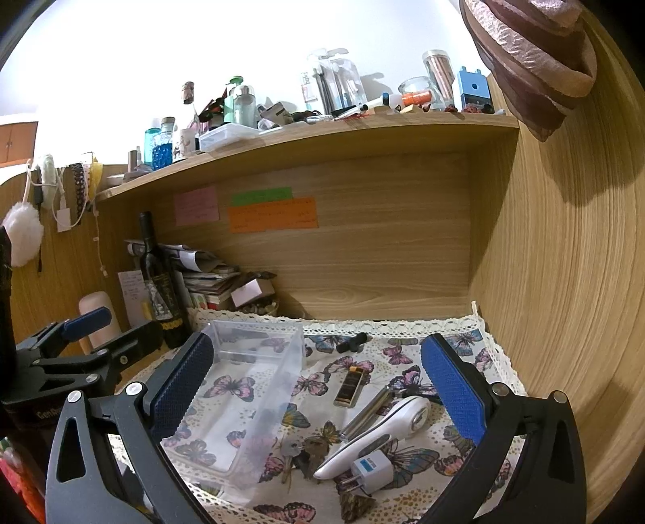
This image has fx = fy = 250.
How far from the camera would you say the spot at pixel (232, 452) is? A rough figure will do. It's about 0.22 metres away.
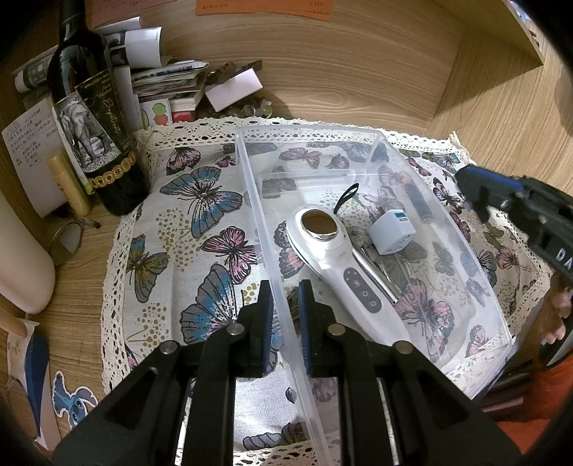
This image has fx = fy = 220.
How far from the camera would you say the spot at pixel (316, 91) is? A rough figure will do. It's about 0.33 metres away.
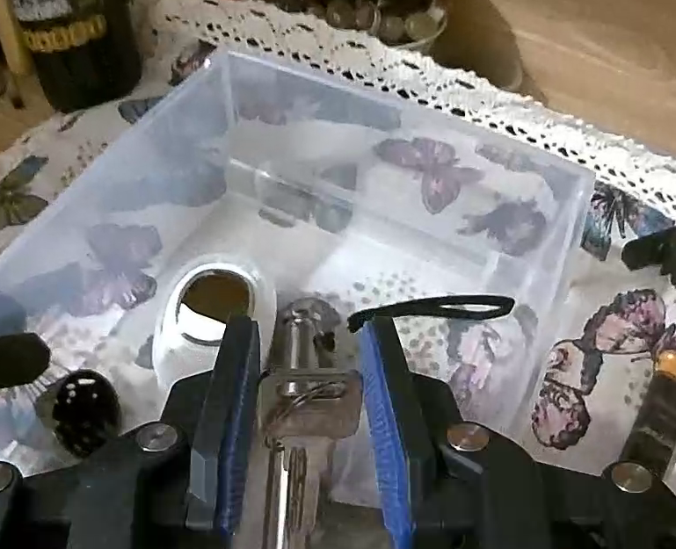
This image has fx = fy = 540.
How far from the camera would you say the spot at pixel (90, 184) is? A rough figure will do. It's about 0.17 metres away.
